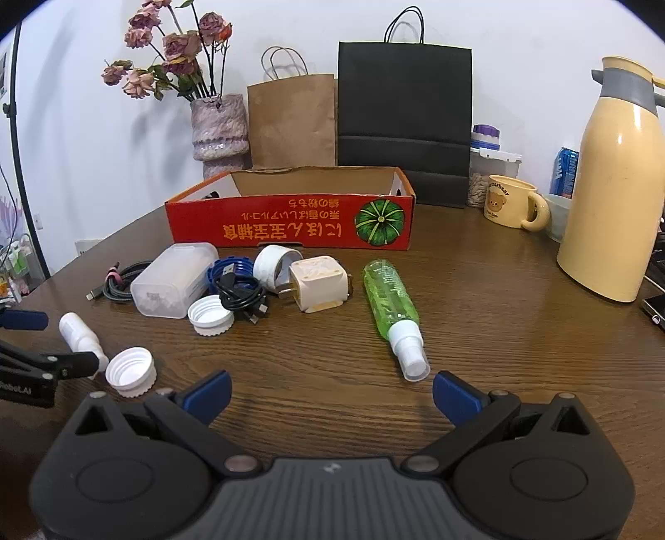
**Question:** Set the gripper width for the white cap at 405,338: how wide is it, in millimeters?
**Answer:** about 18mm

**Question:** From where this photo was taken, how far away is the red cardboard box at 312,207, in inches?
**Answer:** about 13.6in

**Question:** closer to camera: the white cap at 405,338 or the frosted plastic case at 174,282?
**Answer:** the white cap

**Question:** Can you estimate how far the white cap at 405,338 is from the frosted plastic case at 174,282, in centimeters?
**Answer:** about 19.7cm

